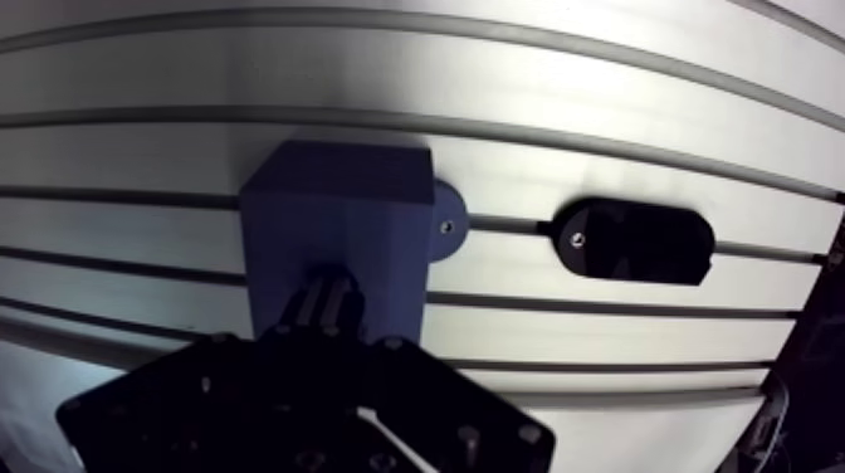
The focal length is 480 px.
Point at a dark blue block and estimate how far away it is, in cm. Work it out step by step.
Position in the image: (336, 198)
Endpoints: (244, 237), (429, 243)
Apparent size = √((429 - 244)² + (243 - 237)²) = 185 px
Actual size ≈ 7.2 cm
Distance = focal length × actual size / apparent size = 480 × 7.2 / 185 = 18.7 cm
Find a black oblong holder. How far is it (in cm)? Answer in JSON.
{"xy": [623, 240], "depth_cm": 23.4}
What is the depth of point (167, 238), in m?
0.259
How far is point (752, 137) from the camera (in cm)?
22.6
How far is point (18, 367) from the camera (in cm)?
30.4
